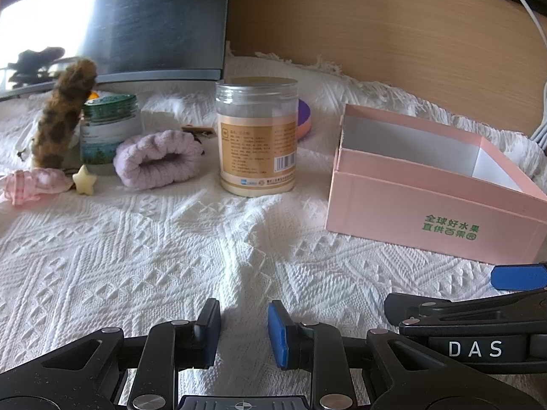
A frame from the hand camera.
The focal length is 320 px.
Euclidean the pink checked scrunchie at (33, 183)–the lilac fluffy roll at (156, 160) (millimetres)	135
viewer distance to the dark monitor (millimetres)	413
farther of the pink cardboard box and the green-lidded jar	green-lidded jar
